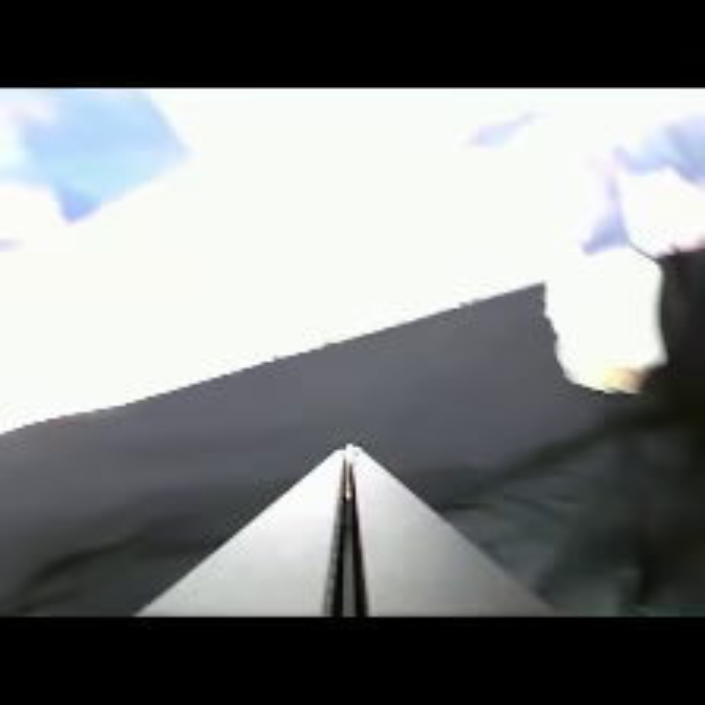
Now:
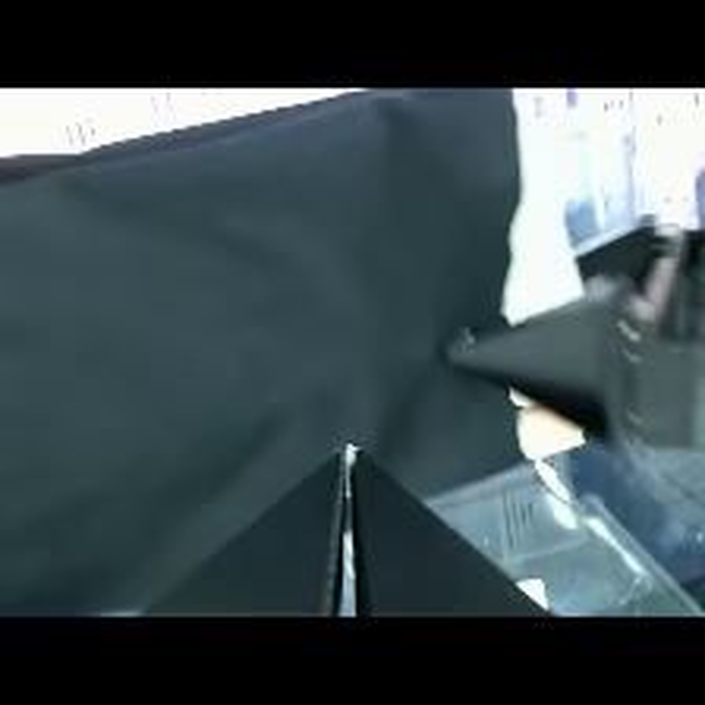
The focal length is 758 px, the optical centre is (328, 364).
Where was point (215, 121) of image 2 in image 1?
[191, 387]
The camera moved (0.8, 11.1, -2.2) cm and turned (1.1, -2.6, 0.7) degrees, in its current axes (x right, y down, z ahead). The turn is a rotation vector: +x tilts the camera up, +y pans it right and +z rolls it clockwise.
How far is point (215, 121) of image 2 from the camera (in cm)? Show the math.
In image 1: (191, 387)
Lens distortion: small
Without the rotation = (191, 387) rotated by (-1.1, 2.6, -0.7) degrees = (227, 403)
Parallax in y = 403 - 121 = 282 px
Pixels from centre = 403 - 364 = 39 px
Depth = (focal length * move down - pixels from centre * move ahead) / parallax = (758 * 11.1 - 39 * (-2.2)) / 282 = (8413.8 - (-85.8)) / 282 = 8499.6 / 282 = 30.1 cm
